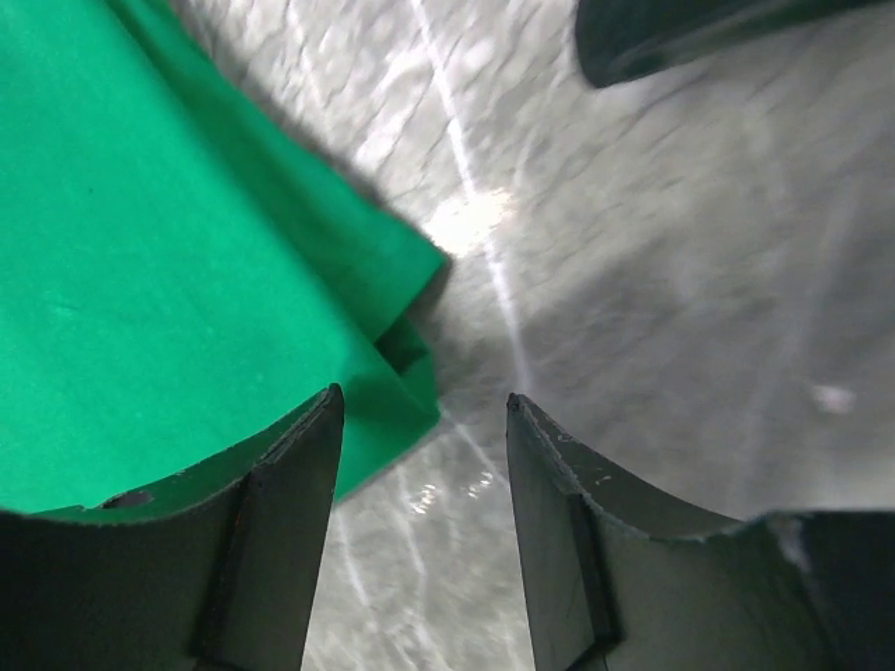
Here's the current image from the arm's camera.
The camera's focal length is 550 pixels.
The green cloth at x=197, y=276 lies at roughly 7 inches from the camera.
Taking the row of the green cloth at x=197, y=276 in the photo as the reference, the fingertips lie below it.
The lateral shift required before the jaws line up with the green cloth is 3 inches left.
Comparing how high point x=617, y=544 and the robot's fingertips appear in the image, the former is lower.
